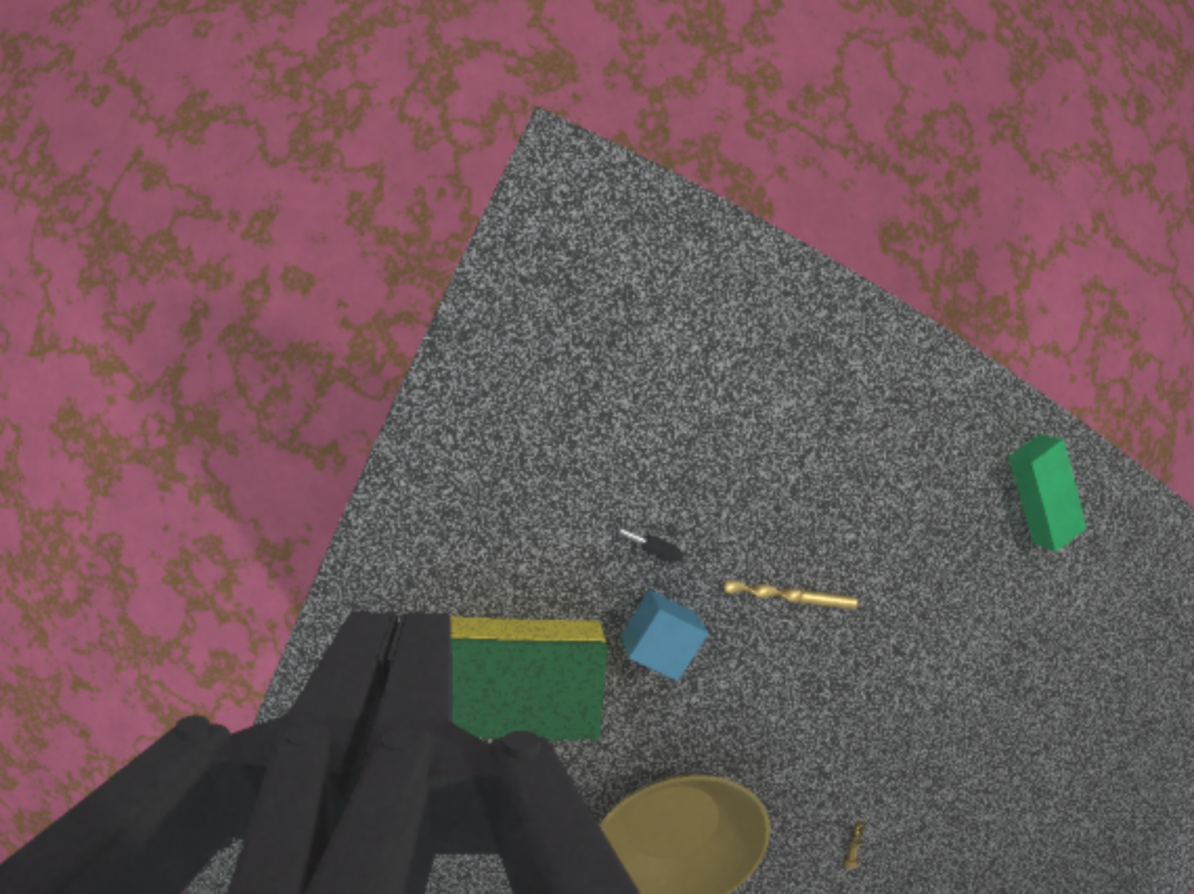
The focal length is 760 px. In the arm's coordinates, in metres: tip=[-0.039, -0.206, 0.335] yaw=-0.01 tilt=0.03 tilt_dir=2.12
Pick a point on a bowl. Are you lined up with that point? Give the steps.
Bowl: pixel (690, 834)
Where the gripper would land: (475, 431)
Gap right in the image ≈ 0.146 m
Gap up in the image ≈ -0.289 m
Image right, in the arm's axes = (cos(yaw), sin(yaw)) = (cos(-0.01), sin(-0.01)) = (1.000, -0.010)
Image up, in the arm's axes = (-sin(yaw), cos(yaw)) = (0.010, 1.000)
Move = gap right × image right + gap up × image up = 0.146 × (1.000, -0.010) + (-0.289) × (0.010, 1.000) = (0.143, -0.290) m
Target = tip + move = (-0.039, -0.206) + (0.143, -0.290) = (0.104, -0.496) m
Distance to move = √(0.143² + (-0.290)²) = 0.323 m
Lined up (within 0.02 m)? 0.323 ≥ 0.02, so no
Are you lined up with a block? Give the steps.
Block: pixel (662, 635)
Where the gripper would land: (475, 431)
Gap right in the image ≈ 0.108 m
Gap up in the image ≈ -0.115 m
Image right, in the arm's axes = (cos(yaw), sin(yaw)) = (cos(-0.01), sin(-0.01)) = (1.000, -0.010)
Image up, in the arm's axes = (-sin(yaw), cos(yaw)) = (0.010, 1.000)
Move = gap right × image right + gap up × image up = 0.108 × (1.000, -0.010) + (-0.115) × (0.010, 1.000) = (0.107, -0.116) m
Target = tip + move = (-0.039, -0.206) + (0.107, -0.116) = (0.068, -0.322) m
Distance to move = √(0.107² + (-0.116)²) = 0.158 m
Lined up (within 0.02 m)? 0.158 ≥ 0.02, so no
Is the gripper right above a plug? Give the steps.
Plug: pixel (654, 545)
Where the gripper would land: (475, 431)
Gap right in the image ≈ 0.105 m
Gap up in the image ≈ -0.067 m
Image right, in the arm's axes = (cos(yaw), sin(yaw)) = (cos(-0.01), sin(-0.01)) = (1.000, -0.010)
Image up, in the arm's axes = (-sin(yaw), cos(yaw)) = (0.010, 1.000)
Move = gap right × image right + gap up × image up = 0.105 × (1.000, -0.010) + (-0.067) × (0.010, 1.000) = (0.104, -0.068) m
Target = tip + move = (-0.039, -0.206) + (0.104, -0.068) = (0.065, -0.274) m
Distance to move = √(0.104² + (-0.068)²) = 0.124 m
Lined up (within 0.02 m)? 0.124 ≥ 0.02, so no
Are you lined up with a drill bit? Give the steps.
Drill bit: pixel (792, 595)
Where the gripper would land: (475, 431)
Gap right in the image ≈ 0.198 m
Gap up in the image ≈ -0.105 m
Image right, in the arm's axes = (cos(yaw), sin(yaw)) = (cos(-0.01), sin(-0.01)) = (1.000, -0.010)
Image up, in the arm's axes = (-sin(yaw), cos(yaw)) = (0.010, 1.000)
Move = gap right × image right + gap up × image up = 0.198 × (1.000, -0.010) + (-0.105) × (0.010, 1.000) = (0.197, -0.107) m
Target = tip + move = (-0.039, -0.206) + (0.197, -0.107) = (0.158, -0.313) m
Distance to move = √(0.197² + (-0.107)²) = 0.224 m
Lined up (within 0.02 m)? 0.224 ≥ 0.02, so no
